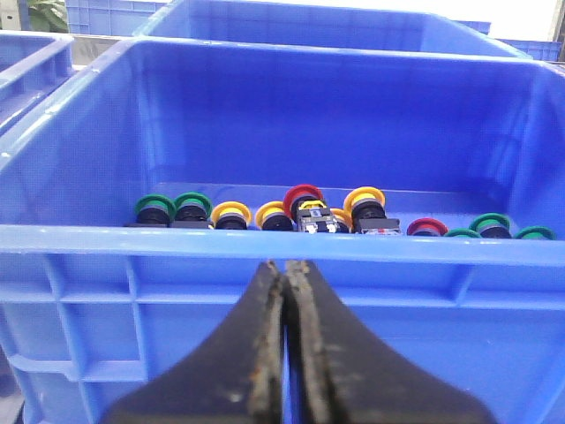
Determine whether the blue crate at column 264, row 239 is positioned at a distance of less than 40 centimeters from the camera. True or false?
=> True
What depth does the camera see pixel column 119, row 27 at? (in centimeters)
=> 120.2 centimeters from the camera.
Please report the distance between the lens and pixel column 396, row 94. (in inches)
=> Pixel column 396, row 94 sits about 17.7 inches away.
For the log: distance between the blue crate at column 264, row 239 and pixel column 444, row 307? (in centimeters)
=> About 8.2 centimeters, straight-line.
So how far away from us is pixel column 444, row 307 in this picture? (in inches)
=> Roughly 7.2 inches from the viewpoint.
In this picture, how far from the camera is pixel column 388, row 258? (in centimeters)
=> Somewhere near 16.3 centimeters.
